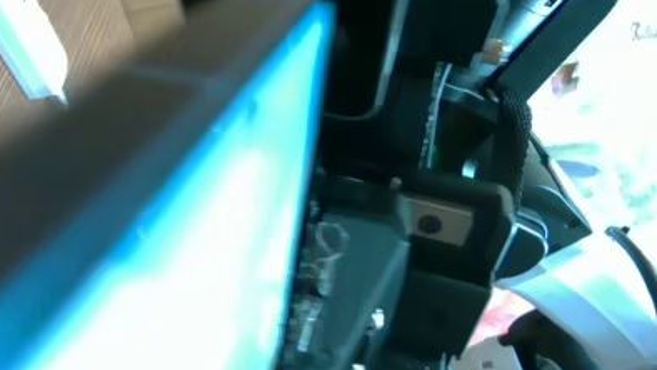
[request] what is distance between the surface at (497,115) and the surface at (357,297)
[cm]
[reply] roughly 12.3 cm
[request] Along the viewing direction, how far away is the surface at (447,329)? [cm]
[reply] roughly 15.6 cm
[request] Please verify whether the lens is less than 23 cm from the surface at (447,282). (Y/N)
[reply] Y
